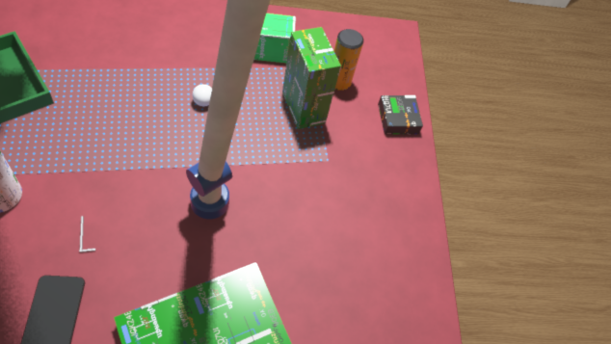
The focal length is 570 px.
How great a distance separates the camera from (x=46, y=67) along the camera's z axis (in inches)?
44.58

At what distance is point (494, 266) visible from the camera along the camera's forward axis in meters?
2.006

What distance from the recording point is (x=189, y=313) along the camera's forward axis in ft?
2.913

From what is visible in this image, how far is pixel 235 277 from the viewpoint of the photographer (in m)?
0.927

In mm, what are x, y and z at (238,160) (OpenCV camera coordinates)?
(-127, -22, 1076)

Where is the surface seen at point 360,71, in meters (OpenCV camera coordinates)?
(0.122, -0.220, 1.237)

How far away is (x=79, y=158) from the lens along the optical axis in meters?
1.035

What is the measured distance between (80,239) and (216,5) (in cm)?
61.9

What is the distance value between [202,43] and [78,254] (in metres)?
0.521

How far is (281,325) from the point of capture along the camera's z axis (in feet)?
2.941

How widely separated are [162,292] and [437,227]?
0.504 metres

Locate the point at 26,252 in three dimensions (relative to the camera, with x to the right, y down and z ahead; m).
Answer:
(-0.454, 0.132, 0.932)

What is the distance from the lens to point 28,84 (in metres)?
1.102

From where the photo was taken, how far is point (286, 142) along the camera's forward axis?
1.113 meters

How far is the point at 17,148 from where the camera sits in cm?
102.9

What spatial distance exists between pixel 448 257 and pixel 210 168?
46.4cm
